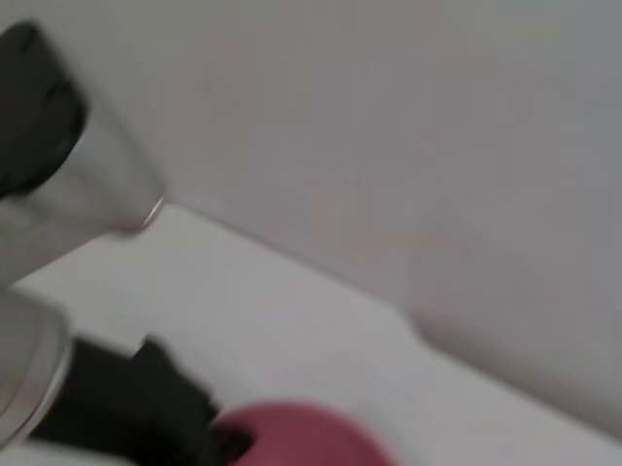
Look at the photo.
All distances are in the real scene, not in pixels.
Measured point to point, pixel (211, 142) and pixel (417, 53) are 28.4 cm apart.
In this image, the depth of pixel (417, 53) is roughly 40.3 cm.
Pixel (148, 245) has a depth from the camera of 71.5 cm.
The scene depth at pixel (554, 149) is 37.2 cm.
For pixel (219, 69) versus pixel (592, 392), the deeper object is pixel (219, 69).
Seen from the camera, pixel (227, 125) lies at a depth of 58.8 cm.
